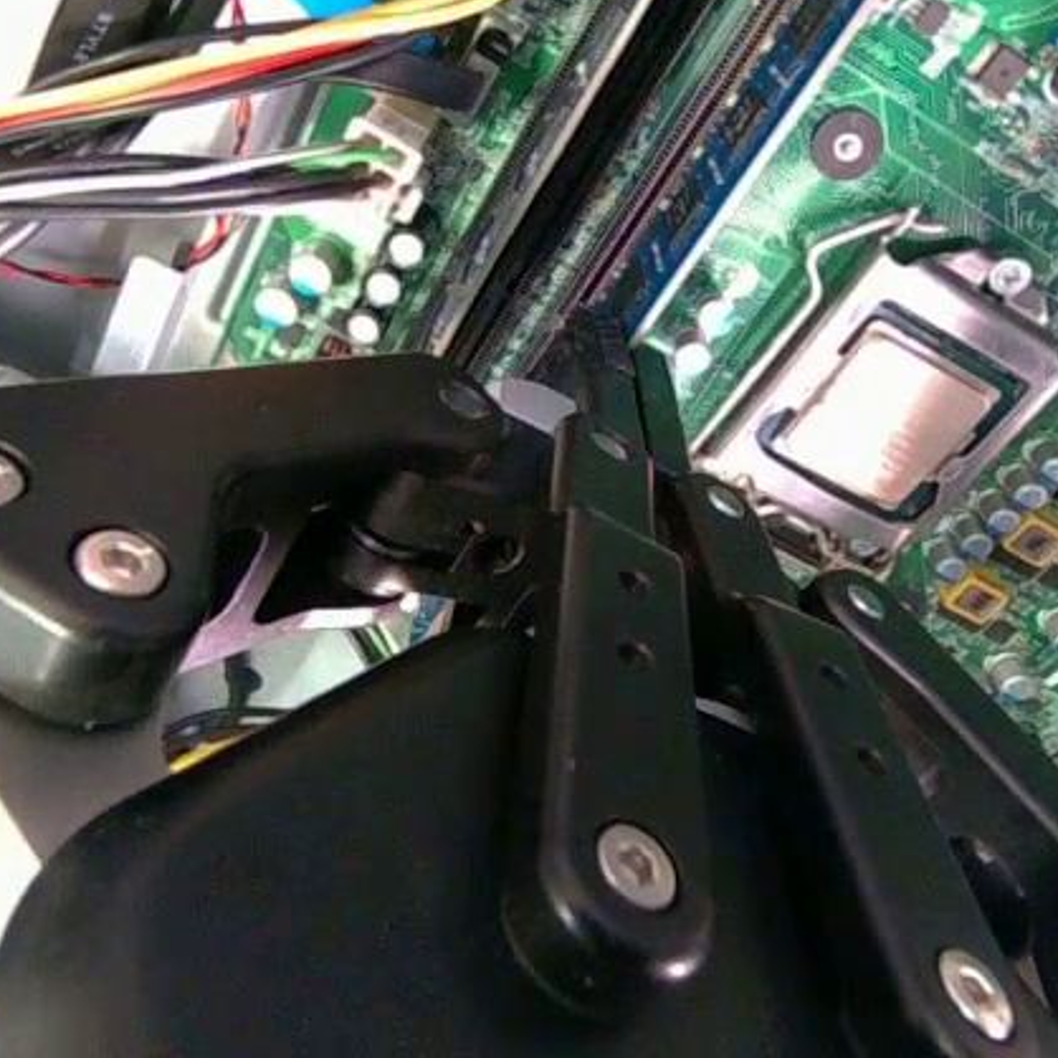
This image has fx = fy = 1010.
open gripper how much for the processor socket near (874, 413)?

5.7 centimeters

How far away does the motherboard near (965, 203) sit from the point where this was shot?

17.3 centimeters

